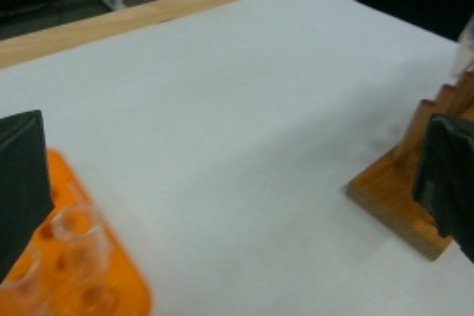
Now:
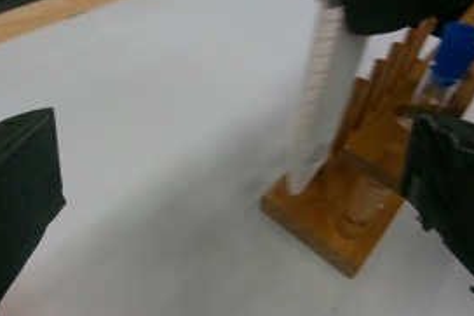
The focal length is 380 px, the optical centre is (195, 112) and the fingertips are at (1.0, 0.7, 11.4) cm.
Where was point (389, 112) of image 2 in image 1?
out of view
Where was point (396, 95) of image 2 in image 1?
out of view
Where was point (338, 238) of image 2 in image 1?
[422, 223]
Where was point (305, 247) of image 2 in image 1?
[388, 230]
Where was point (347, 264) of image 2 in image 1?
[430, 247]
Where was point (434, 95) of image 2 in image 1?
out of view
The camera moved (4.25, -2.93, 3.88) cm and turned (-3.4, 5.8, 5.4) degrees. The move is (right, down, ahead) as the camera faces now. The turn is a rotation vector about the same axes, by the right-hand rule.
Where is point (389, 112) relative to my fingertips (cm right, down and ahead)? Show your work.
Same point in image 1: out of view, so can't triangulate
Depth by eye ≈ 19.6 cm
Right of the camera = (x - centre x) * depth / focal length = (389 - 195) * 19.6 / 380 = 10.0 cm
Down from the camera = (y - centre y) * depth / focal length = (112 - 112) * 19.6 / 380 = 0.0 cm
From the fingertips = (right, down, depth) - fingertips = (10.0, 0.0, 19.6) - (1.0, 0.7, 11.4) = (9.0, -0.7, 8.2) cm
Is that point where the fingertips would close? no
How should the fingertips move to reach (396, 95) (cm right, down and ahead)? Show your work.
Same point in image 1: out of view, so can't triangulate
Depth by eye ≈ 20.8 cm
Right of the camera = (x - centre x) * depth / focal length = (396 - 195) * 20.8 / 380 = 11.0 cm
Down from the camera = (y - centre y) * depth / focal length = (95 - 112) * 20.8 / 380 = -0.9 cm
From the fingertips = (right, down, depth) - fingertips = (11.0, -0.9, 20.8) - (1.0, 0.7, 11.4) = (10.0, -1.6, 9.4) cm
Is that point where the fingertips would close? no
